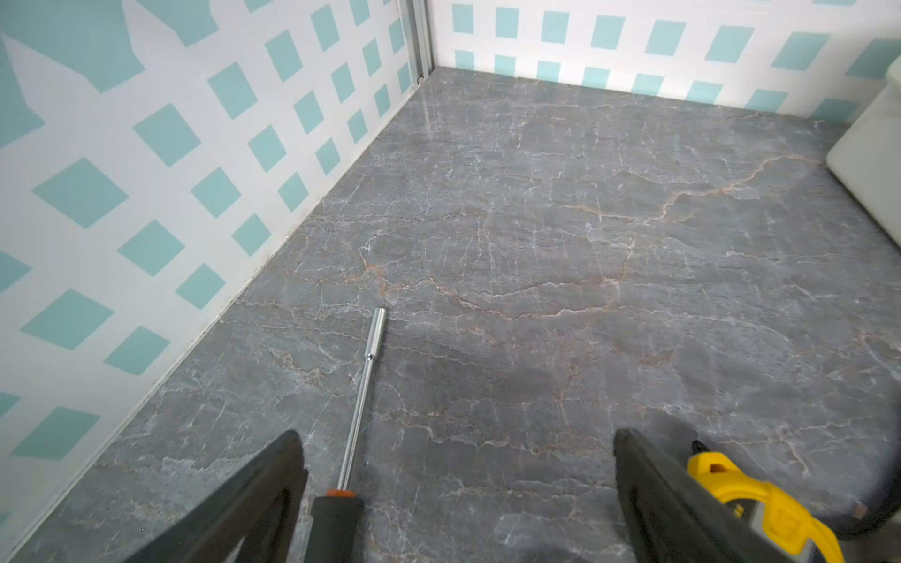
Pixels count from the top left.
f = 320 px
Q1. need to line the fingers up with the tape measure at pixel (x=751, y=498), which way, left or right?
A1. Right

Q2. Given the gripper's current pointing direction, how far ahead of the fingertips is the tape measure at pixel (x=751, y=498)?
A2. ~0.6 in

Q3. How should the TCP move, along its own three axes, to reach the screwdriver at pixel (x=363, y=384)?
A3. Left 2.2 in, then down 2.1 in, then forward 3.1 in

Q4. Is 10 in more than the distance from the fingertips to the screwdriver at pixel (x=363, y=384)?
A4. Yes

